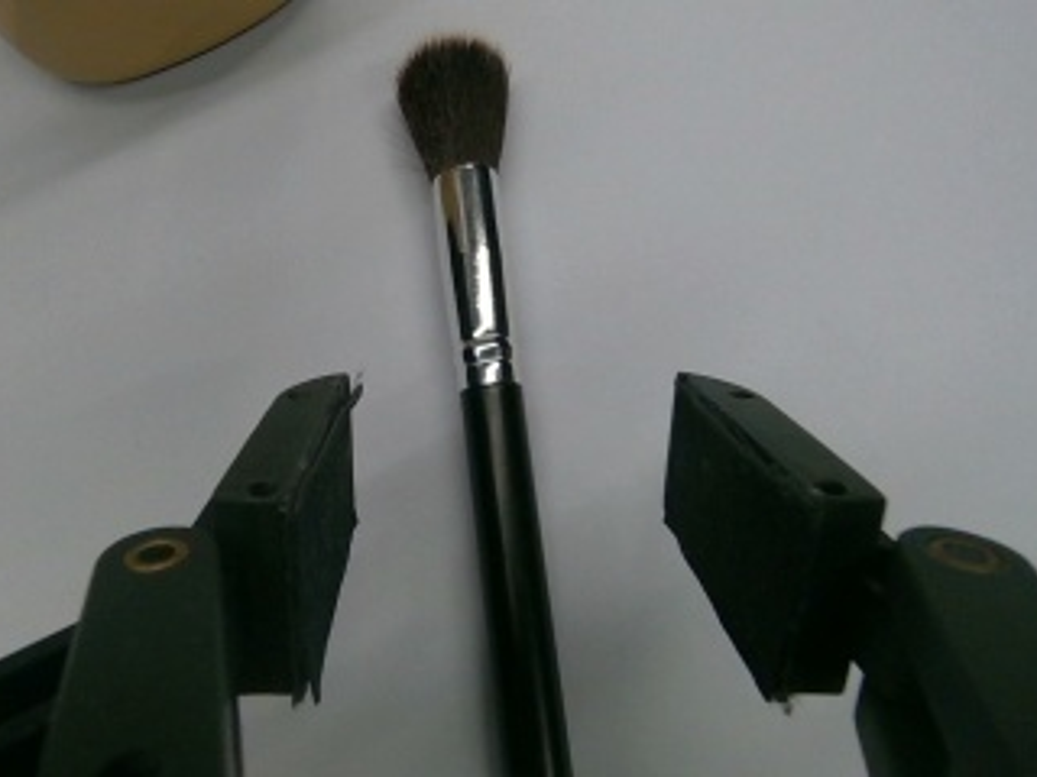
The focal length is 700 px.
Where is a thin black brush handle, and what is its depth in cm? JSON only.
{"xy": [490, 406], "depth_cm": 12.9}
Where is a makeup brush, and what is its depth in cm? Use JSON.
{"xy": [455, 76], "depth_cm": 14.7}
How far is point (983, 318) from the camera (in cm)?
13.9
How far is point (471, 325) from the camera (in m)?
0.134
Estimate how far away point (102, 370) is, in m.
0.142
